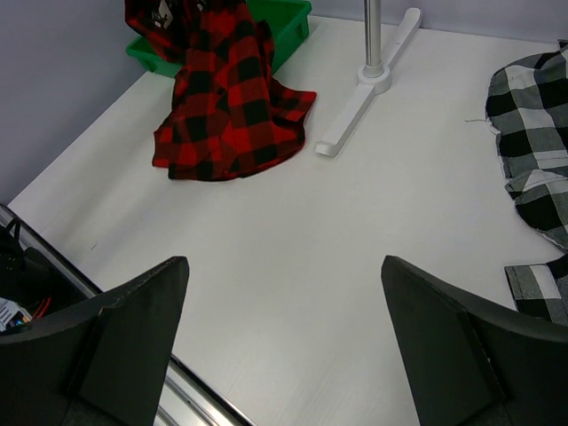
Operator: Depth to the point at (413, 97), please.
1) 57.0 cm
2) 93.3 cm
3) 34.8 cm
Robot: 1) 57.0 cm
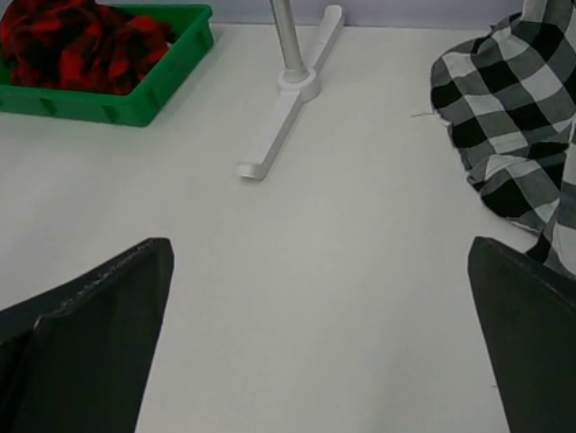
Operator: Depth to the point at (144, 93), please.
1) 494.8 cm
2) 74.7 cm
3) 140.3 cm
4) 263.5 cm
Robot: 2) 74.7 cm
